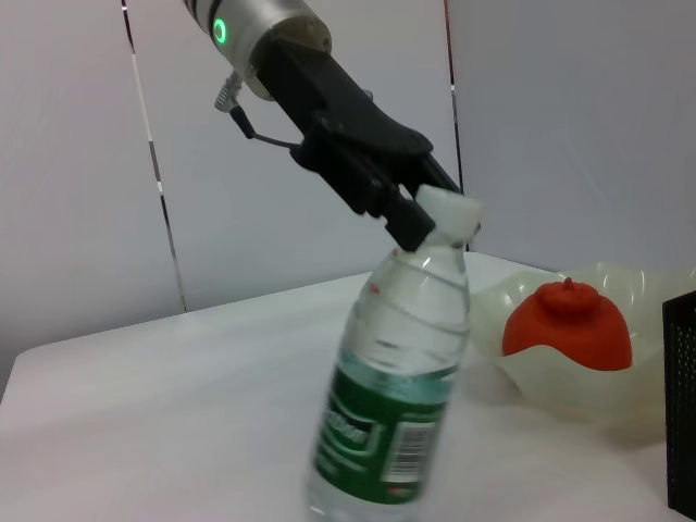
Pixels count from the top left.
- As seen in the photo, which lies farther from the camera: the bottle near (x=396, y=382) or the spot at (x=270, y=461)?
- the spot at (x=270, y=461)
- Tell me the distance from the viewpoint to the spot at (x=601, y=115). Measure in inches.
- approximately 26.1 inches
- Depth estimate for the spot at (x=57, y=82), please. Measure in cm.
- approximately 75.1 centimeters
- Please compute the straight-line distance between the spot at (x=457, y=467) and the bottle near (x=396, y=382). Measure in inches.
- approximately 4.9 inches
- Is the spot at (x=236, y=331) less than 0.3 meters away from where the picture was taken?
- no
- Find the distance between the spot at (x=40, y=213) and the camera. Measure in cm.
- approximately 77.4 centimeters
